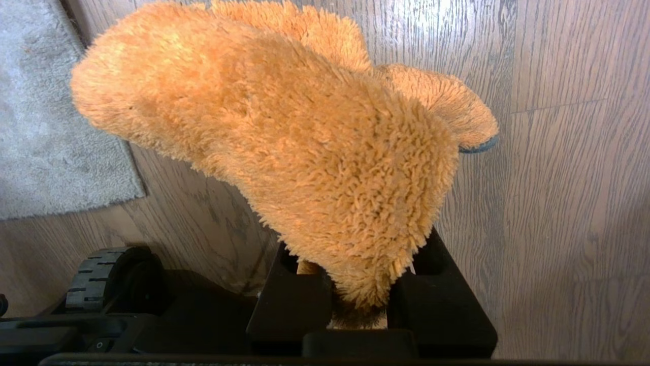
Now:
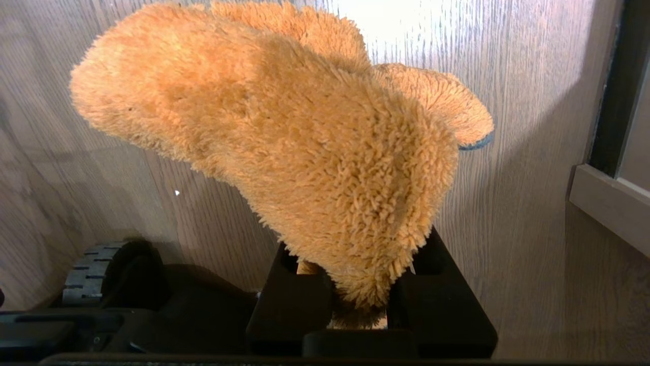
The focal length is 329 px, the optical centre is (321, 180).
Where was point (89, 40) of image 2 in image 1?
hidden
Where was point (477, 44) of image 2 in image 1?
out of view
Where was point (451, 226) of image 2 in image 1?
[617, 222]
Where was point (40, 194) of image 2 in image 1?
[216, 197]
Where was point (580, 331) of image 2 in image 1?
out of view
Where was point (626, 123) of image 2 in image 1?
out of view
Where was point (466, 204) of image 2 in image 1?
[636, 199]
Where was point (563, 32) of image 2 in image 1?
out of view
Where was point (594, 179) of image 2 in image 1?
out of view
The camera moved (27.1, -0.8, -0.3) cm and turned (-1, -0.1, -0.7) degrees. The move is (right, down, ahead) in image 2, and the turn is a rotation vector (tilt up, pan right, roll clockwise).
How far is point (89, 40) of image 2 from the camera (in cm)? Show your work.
Same point in image 1: hidden, so can't triangulate
Estimated depth ≈ 40.8 cm
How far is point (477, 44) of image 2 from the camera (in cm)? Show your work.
Same point in image 1: out of view, so can't triangulate
Estimated depth ≈ 41.1 cm
